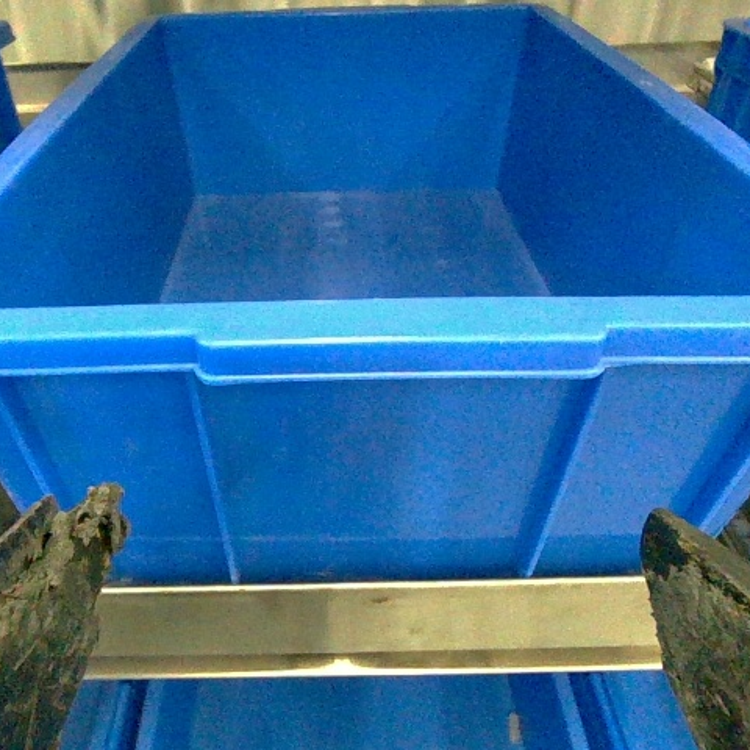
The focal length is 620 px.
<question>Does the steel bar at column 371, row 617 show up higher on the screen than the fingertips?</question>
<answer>No.</answer>
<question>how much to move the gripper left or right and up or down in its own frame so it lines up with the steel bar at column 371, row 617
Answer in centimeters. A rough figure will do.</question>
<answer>1 cm right; 17 cm down.</answer>
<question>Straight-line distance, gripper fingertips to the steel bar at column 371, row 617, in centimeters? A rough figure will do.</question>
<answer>20 cm.</answer>
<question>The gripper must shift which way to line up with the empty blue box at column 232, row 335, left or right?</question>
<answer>Left.</answer>
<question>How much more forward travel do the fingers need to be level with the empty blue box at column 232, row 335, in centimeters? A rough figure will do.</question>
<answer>8 cm.</answer>
